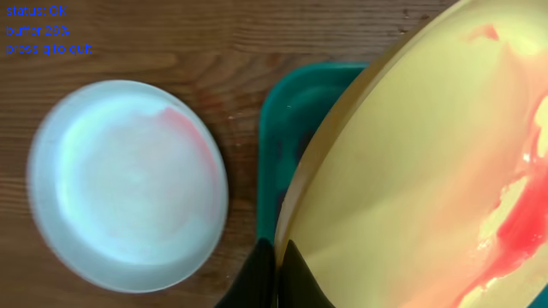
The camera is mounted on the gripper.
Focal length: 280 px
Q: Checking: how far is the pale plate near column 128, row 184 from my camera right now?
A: About 25.5 cm from the camera.
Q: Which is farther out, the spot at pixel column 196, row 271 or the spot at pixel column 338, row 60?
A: The spot at pixel column 196, row 271 is more distant.
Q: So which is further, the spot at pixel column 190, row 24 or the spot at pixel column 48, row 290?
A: Looks like the spot at pixel column 48, row 290.
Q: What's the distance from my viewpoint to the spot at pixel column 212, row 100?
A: About 24.1 cm from the camera.
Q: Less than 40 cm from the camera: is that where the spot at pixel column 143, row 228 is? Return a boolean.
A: true
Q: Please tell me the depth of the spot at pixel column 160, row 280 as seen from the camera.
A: 24.8 cm.
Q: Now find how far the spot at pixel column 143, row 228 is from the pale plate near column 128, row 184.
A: Close to 4.2 cm.
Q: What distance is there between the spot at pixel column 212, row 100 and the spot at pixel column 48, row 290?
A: Approximately 26.4 cm.
